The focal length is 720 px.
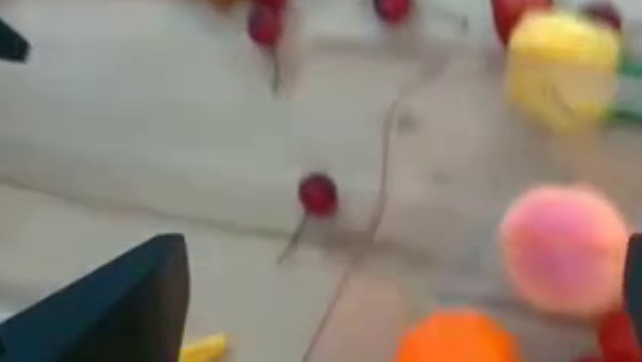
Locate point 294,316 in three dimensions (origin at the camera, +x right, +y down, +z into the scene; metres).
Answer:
(-0.013, 0.066, 0.359)

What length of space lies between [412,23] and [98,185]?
21.1 cm

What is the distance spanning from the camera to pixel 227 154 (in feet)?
1.356

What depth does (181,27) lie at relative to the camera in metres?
0.469

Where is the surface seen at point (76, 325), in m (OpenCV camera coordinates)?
(-0.025, 0.015, 0.076)

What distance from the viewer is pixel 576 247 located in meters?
0.271

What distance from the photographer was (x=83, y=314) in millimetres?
78

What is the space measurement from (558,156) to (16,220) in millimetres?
329

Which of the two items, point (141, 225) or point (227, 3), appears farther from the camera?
point (227, 3)

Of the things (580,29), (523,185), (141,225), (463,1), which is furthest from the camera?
(141,225)

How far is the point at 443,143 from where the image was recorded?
14.22 inches

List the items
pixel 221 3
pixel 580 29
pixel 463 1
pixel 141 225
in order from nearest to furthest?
1. pixel 580 29
2. pixel 463 1
3. pixel 141 225
4. pixel 221 3

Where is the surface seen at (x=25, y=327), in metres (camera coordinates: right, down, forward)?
(-0.030, 0.015, 0.076)

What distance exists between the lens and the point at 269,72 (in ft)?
1.393

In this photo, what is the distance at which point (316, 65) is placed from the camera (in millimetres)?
412

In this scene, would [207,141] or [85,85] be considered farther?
[85,85]

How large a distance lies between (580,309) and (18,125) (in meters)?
0.387

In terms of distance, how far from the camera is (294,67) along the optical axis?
0.418 m

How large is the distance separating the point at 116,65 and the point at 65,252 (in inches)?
4.98

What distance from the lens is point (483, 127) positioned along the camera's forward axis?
35.5 centimetres

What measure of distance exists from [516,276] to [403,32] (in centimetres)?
16.7

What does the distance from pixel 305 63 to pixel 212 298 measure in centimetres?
14.1

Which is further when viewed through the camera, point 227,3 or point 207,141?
point 227,3
